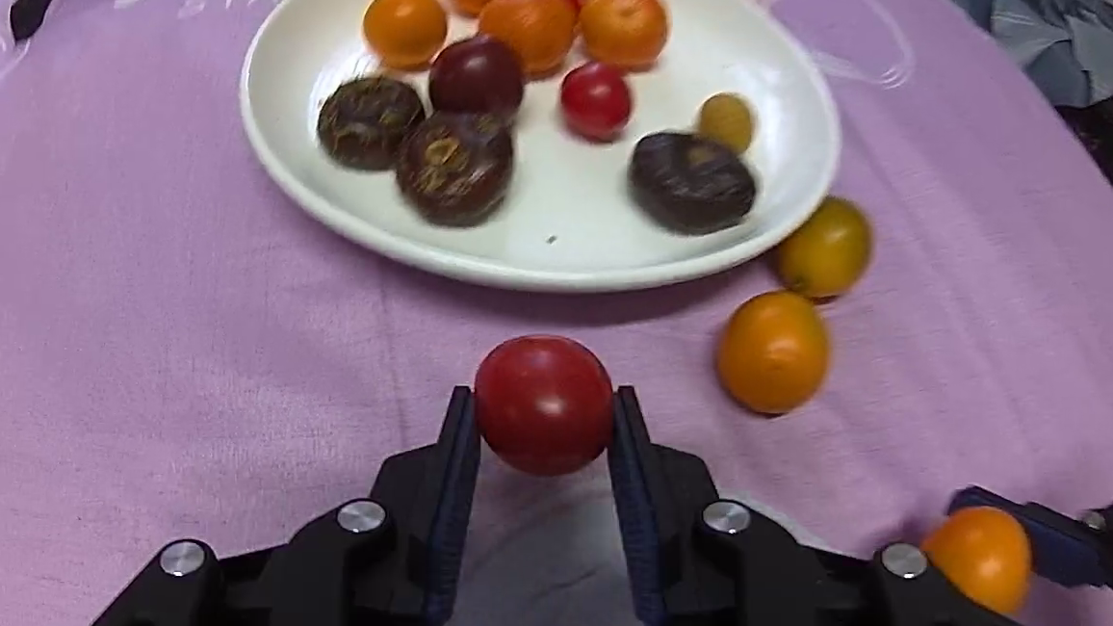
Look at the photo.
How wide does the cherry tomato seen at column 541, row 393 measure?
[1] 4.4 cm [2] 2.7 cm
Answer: 2
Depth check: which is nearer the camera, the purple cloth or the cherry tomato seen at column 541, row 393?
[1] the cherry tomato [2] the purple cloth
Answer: 1
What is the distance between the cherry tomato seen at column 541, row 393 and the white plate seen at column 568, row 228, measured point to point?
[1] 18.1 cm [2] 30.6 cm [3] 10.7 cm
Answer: 3
